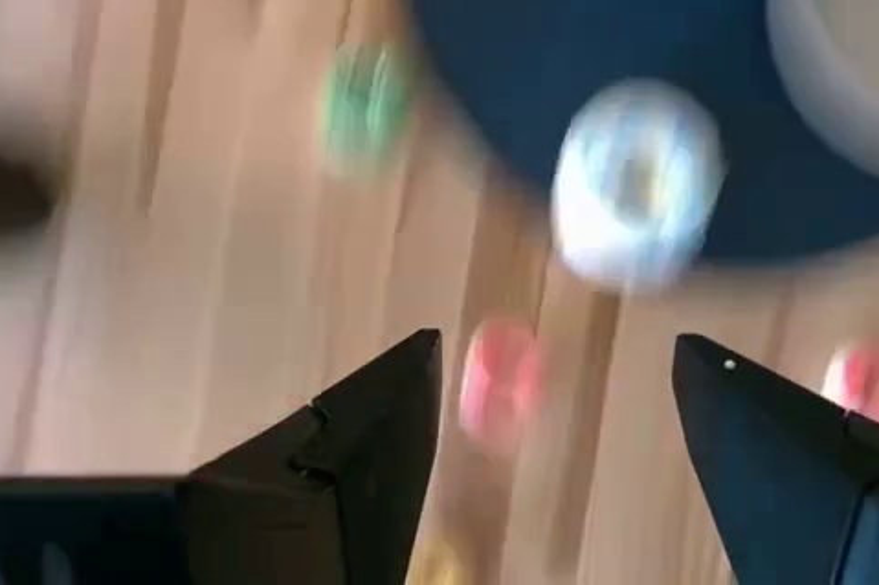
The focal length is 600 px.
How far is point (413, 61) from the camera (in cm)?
33.9
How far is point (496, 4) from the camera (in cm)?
34.0
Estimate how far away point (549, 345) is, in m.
0.340
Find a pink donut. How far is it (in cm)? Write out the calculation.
Pixel: (498, 380)
Edges: (491, 452), (510, 320)
Apparent size = √((510 − 491)² + (452 − 320)²) = 133 px
Actual size ≈ 7.6 cm
Depth = focal length × actual size / apparent size = 600 × 7.6 / 133 = 34.3 cm
